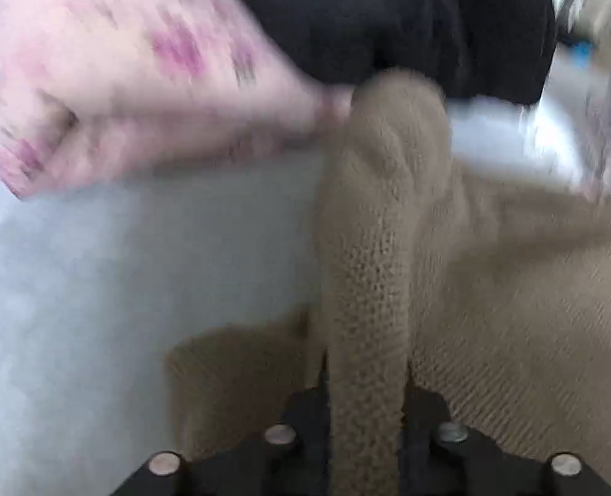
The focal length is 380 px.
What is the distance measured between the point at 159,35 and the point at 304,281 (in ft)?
0.561

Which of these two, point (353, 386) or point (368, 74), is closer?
point (353, 386)

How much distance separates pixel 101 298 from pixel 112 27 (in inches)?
6.01

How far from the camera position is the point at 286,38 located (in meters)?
0.250

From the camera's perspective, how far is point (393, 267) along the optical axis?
114mm

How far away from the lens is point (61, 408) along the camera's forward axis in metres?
0.142

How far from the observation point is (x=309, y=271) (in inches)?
8.68

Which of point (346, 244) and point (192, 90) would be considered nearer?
point (346, 244)

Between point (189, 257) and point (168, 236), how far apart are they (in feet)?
0.071

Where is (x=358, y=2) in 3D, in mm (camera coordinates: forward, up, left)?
(220, 171, -30)

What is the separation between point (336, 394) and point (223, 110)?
196mm

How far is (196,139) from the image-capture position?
23.9 centimetres

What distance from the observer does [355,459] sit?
74 millimetres

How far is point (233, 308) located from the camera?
197 millimetres

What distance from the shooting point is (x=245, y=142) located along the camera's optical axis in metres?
0.263

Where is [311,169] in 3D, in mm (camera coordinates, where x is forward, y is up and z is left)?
(282, 59, -4)

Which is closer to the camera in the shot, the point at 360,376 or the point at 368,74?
the point at 360,376

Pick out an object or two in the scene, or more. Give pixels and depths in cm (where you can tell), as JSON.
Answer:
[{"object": "tan knitted sweater", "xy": [562, 310]}, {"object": "pale grey bed cover", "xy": [42, 310], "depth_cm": 17.2}]
